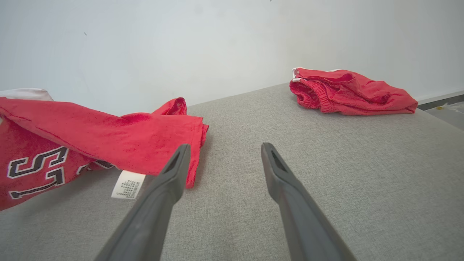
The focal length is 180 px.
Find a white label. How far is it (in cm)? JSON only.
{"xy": [129, 182], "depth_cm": 20.2}
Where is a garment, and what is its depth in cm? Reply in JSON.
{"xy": [340, 91], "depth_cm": 27.1}
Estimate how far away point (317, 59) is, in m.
0.614
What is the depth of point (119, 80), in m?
0.597
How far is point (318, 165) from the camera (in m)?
0.216
